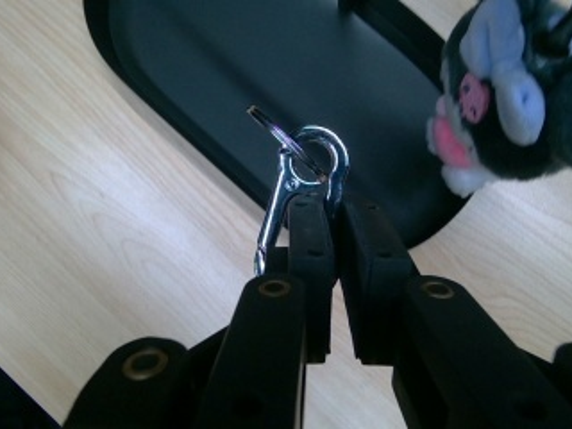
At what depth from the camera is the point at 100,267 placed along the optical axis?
293 mm

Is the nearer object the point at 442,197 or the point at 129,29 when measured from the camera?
the point at 442,197

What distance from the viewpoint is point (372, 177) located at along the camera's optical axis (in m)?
0.269

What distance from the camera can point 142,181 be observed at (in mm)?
289

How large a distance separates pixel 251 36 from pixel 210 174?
0.102 metres

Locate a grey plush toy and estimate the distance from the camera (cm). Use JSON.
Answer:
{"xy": [538, 99], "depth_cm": 12.6}

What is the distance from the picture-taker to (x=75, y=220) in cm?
29.5

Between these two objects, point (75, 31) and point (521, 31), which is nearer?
point (521, 31)

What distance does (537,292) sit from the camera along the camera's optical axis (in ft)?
0.853

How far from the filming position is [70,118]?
29.4 cm

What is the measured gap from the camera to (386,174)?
0.879 feet

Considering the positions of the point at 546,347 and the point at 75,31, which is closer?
the point at 546,347

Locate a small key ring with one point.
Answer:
(274,133)

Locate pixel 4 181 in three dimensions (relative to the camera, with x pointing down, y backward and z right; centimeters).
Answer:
(-2.5, -30.1, -21.3)

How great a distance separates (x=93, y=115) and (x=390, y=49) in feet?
0.722

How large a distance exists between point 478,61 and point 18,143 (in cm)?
31.6

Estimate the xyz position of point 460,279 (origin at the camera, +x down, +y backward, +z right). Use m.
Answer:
(0.045, -0.266, 0.122)

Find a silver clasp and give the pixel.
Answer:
(288, 192)

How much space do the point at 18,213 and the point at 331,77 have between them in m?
0.255

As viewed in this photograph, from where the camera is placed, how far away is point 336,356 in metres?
0.274
